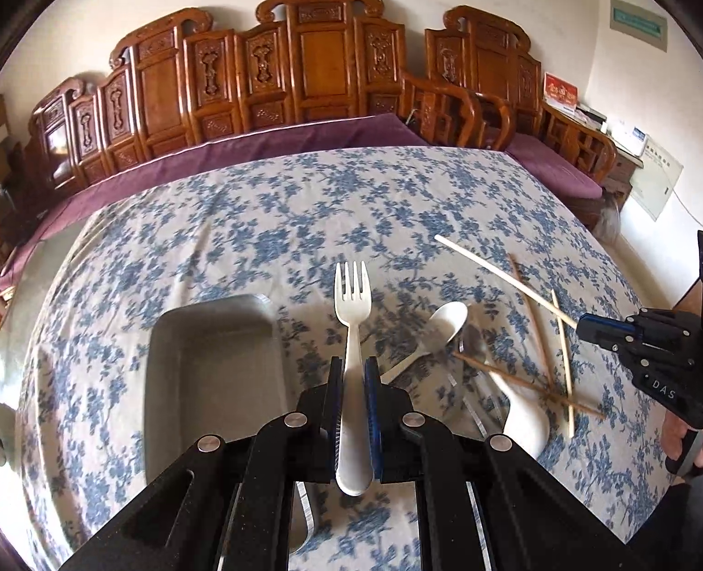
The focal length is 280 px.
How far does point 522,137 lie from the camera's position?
1048 millimetres

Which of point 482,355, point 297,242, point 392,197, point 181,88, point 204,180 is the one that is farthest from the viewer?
point 181,88

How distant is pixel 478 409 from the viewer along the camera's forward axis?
0.217m

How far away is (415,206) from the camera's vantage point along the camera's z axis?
0.412m

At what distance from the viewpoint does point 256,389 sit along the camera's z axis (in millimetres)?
230

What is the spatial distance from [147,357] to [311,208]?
0.300 meters

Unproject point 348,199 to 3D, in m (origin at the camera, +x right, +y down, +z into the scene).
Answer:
(-0.005, -0.132, 0.420)

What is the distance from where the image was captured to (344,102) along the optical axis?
38.95 inches

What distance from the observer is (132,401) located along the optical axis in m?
0.209

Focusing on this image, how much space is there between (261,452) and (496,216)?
459mm

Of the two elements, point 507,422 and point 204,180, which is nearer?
point 507,422

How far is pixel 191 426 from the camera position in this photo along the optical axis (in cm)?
20.2

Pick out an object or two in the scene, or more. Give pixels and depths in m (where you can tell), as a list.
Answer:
- white plastic fork (351,300)
- chopstick (503,276): 0.318 m
- white ceramic spoon (524,419): 0.186 m
- grey metal tray (208,346): 0.254 m

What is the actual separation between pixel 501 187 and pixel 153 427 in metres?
0.627

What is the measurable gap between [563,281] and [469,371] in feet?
0.738

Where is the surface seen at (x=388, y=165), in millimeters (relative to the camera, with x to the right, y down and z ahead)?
(70, -228, 500)

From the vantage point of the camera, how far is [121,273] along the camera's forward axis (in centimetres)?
32.6

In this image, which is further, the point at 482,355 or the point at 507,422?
the point at 482,355
